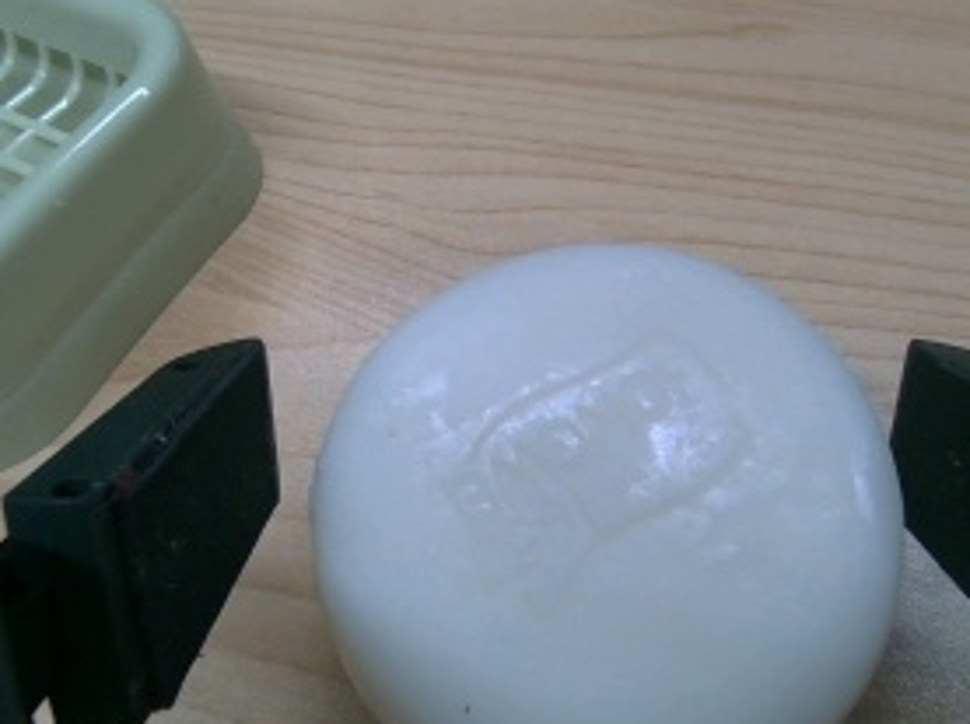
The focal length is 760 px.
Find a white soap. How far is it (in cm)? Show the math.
Pixel: (611, 512)
Edge pixels: (313, 508), (901, 508)
Apparent span = 901 - 313 = 588 px
True span ≈ 6.2 cm
Depth = focal length · true span / apparent span = 760 · 6.2 / 588 = 8.0 cm
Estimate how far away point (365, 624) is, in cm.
7.6
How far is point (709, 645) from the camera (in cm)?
7.2
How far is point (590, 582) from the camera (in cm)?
7.5
